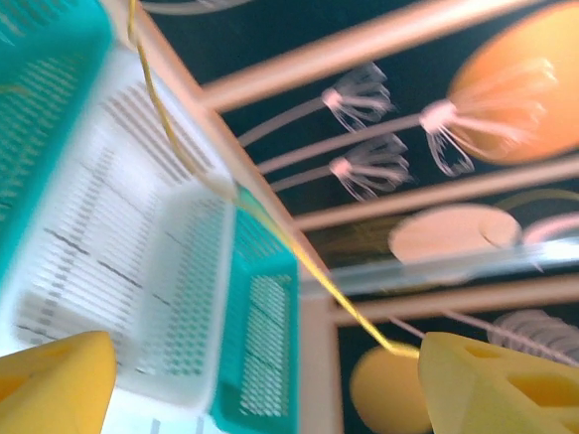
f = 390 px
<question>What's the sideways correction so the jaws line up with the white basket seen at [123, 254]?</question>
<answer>17.7 centimeters left</answer>
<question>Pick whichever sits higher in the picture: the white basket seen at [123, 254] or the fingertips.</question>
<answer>the white basket seen at [123, 254]</answer>
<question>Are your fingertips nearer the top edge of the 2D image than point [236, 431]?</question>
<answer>yes</answer>
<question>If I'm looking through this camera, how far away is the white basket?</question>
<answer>50.0 centimeters</answer>
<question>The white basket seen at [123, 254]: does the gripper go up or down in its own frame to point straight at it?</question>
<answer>down</answer>
